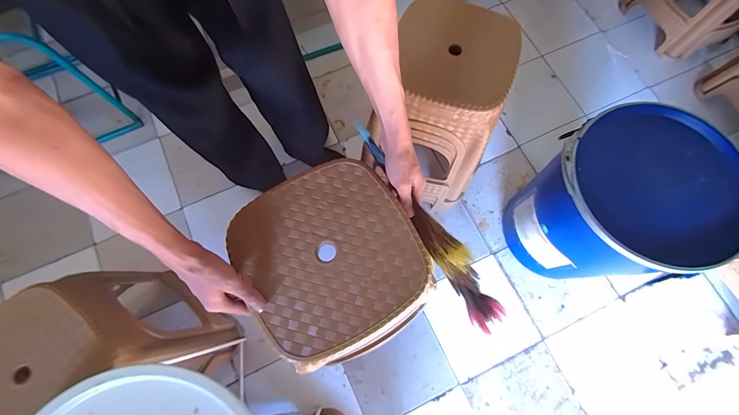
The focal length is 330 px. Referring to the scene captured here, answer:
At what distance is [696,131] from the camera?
75.8 centimetres

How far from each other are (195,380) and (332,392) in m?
0.541

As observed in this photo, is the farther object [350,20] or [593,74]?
[593,74]

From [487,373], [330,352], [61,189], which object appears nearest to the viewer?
[61,189]

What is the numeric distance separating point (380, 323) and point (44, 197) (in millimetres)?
1262

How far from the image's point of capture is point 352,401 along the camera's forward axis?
0.969m

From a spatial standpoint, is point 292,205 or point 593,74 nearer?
point 292,205

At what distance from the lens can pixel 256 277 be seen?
1.589ft

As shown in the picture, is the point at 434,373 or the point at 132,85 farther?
the point at 434,373

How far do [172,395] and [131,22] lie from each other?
1.829ft

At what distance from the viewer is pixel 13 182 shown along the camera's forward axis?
3.612ft

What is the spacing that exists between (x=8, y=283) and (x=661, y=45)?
2428 millimetres

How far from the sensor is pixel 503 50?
706 mm

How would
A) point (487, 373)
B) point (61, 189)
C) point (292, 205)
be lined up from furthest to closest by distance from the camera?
point (487, 373), point (292, 205), point (61, 189)

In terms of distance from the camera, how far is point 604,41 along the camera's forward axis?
1357 mm

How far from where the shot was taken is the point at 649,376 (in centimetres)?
100.9

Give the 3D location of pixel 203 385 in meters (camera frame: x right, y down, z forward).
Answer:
(-0.269, 0.289, 0.535)

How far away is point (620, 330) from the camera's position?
3.431ft

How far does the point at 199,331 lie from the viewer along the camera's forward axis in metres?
0.868

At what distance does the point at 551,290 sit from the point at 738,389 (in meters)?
0.601

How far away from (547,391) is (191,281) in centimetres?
104.4

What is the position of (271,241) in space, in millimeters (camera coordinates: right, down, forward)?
(-150, 52, 504)

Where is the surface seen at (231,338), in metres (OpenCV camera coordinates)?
(-0.403, 0.381, 0.962)
